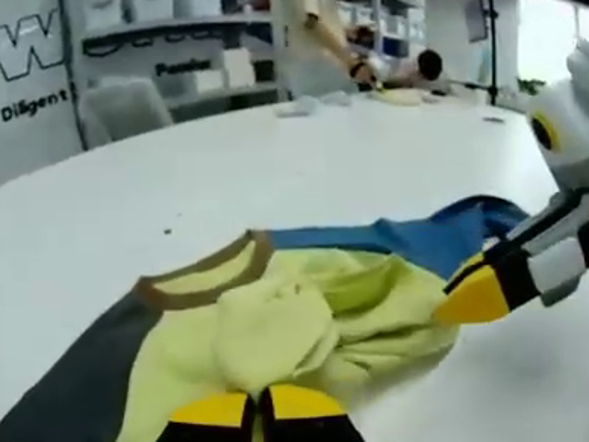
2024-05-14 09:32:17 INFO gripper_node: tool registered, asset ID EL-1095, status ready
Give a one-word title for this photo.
Laundry

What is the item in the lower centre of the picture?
It is a yellow-green shirt with a brown collar.

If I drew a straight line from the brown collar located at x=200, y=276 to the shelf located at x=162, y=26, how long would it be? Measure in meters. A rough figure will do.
2.1 metres

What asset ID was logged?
The logged asset ID is EL-1095.

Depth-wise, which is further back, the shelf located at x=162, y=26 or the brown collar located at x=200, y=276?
the shelf

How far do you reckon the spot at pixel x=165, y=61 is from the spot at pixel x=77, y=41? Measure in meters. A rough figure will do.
1.0 metres

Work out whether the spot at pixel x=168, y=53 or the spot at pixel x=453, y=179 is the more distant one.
the spot at pixel x=168, y=53

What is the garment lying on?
The garment is lying on a white table.

